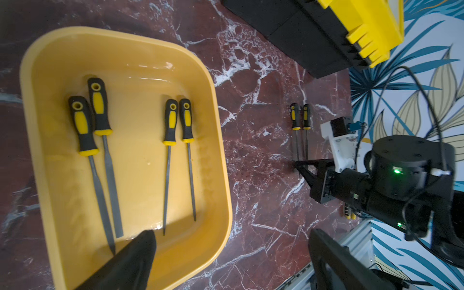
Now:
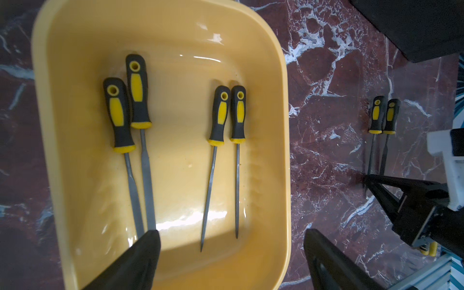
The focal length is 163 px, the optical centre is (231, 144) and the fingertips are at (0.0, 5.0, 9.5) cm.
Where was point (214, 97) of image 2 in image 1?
[165, 108]
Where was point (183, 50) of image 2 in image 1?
[135, 73]
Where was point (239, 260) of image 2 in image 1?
[197, 236]
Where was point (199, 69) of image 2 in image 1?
[151, 87]
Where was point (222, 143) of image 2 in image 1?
[175, 143]
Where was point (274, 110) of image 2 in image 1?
[210, 113]
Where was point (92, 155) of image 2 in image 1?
[59, 159]
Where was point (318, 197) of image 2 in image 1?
[260, 181]
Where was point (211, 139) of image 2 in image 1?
[165, 140]
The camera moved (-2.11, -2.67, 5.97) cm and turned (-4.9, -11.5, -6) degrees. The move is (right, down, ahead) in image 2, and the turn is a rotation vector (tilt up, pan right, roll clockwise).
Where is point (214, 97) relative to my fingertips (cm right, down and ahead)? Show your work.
Match in image 1: (165, 108)
Lens distortion: small
Without the rotation = (165, 108) rotated by (4.9, 11.5, 6) degrees = (204, 91)
Shift in x = 204 - 214 = -10 px
Pixels from centre = 204 - 231 = -27 px
Depth = (focal length * move right - pixels from centre * move ahead) / shift = (163 * (-2.11) - (-27) * 5.97) / (-10) = (-343.93 - (-161.19)) / (-10) = -182.74 / (-10) = 18.3 cm
Right of the camera ≈ -1.9 cm
Down from the camera ≈ -4.9 cm
From the fingertips = (right, down, depth) - fingertips = (-1.9, -4.9, 18.3) - (0.0, 5.0, 9.5) = (-1.9, -9.9, 8.8) cm
Between the fingers? no
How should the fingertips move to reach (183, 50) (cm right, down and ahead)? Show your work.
Match in image 1: (135, 73)
Lens distortion: small
Without the rotation = (135, 73) rotated by (4.9, 11.5, 6) degrees = (180, 55)
Shift in y = 55 - 50 = 5 px, too small to triangulate
Depth by eye ≈ 16.3 cm
Right of the camera ≈ -4.9 cm
Down from the camera ≈ -8.8 cm
From the fingertips = (right, down, depth) - fingertips = (-4.9, -8.8, 16.3) - (0.0, 5.0, 9.5) = (-4.9, -13.8, 6.8) cm
Between the fingers? no
